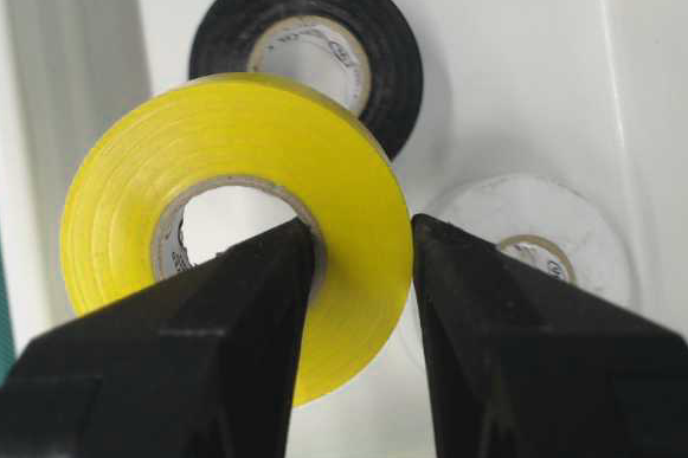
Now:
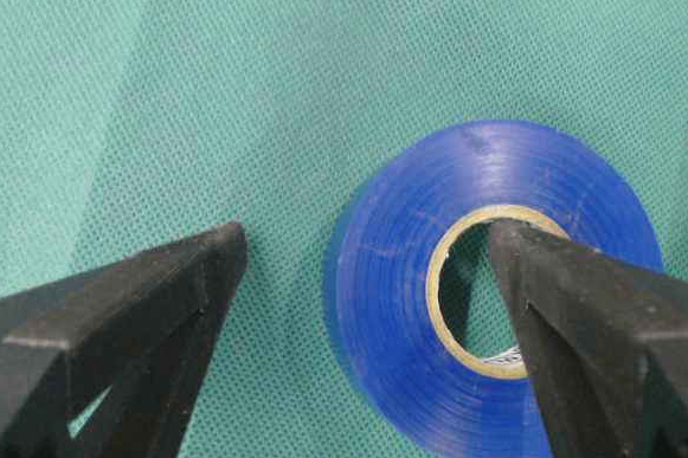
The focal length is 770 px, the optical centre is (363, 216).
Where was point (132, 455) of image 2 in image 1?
on the gripper
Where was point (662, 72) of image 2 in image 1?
out of view
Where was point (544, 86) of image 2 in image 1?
out of view
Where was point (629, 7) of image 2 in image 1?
out of view
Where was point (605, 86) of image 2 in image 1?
out of view
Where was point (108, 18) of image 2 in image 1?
out of view
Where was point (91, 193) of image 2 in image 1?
out of view
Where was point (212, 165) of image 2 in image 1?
out of view
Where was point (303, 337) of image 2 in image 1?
out of view
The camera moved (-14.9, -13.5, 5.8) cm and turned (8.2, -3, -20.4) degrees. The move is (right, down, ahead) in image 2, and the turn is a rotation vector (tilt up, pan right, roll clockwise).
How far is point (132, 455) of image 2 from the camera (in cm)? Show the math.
Match in image 1: it moves with the camera, so can't triangulate
Depth by eye: about 11.8 cm
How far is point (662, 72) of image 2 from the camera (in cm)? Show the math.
Match in image 1: out of view, so can't triangulate
Depth by eye: about 19.6 cm
